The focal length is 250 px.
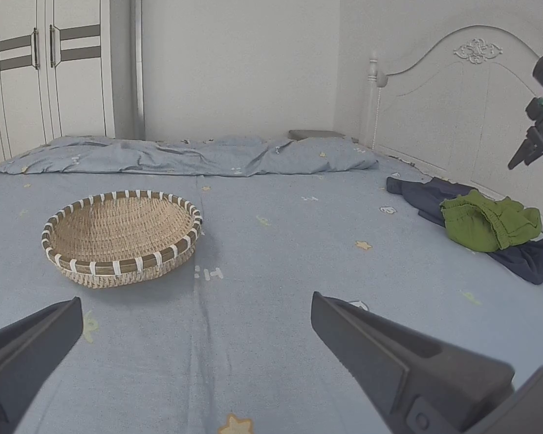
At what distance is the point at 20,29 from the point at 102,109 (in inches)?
27.96

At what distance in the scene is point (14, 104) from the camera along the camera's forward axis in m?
0.846

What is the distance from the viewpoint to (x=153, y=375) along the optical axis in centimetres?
23.9

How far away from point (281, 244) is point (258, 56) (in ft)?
5.453

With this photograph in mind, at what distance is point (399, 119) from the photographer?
4.283 feet

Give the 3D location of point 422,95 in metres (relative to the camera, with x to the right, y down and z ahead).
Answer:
(0.768, -0.547, 1.118)

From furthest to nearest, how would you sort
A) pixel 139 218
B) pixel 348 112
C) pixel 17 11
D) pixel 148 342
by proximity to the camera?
pixel 348 112 → pixel 17 11 → pixel 139 218 → pixel 148 342

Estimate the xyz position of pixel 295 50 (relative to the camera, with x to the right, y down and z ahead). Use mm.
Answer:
(247, -1233, 1711)

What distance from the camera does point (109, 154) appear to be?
2.549 ft

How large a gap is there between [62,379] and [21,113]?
5.072 feet

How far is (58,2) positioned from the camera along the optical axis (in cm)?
70.3

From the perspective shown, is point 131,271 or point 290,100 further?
point 290,100

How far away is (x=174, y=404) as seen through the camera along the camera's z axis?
217mm

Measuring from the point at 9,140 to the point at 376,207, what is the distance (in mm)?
1860

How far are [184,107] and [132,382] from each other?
5.883ft

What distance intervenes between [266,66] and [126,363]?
6.378 ft

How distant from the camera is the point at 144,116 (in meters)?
1.571

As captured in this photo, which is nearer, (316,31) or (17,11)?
(17,11)

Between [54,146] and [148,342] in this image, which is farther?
[54,146]

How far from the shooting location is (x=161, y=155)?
0.845 m

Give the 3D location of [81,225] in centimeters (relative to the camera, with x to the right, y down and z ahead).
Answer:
(-36.8, 2.9, 41.3)

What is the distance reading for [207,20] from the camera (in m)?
1.420

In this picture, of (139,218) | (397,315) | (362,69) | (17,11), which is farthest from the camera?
(362,69)
